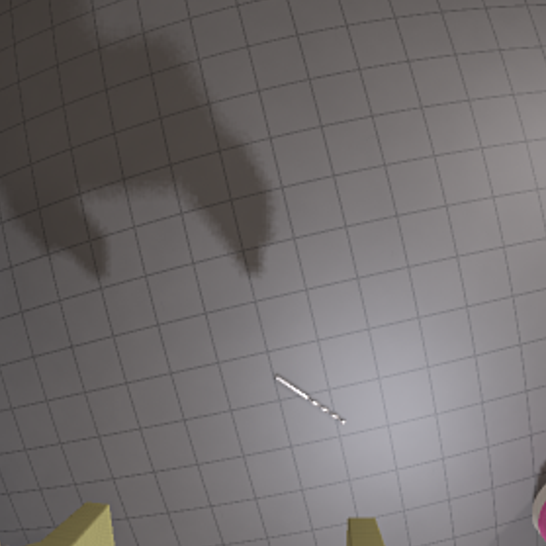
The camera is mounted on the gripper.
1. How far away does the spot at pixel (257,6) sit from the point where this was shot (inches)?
~14.1 in
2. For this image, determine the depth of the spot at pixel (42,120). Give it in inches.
~14.7 in
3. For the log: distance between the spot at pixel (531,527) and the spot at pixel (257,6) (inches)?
~18.2 in
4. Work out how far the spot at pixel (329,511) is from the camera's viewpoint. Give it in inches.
~14.4 in
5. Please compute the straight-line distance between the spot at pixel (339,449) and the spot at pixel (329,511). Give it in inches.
~2.1 in
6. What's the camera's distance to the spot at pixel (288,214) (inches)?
~14.2 in
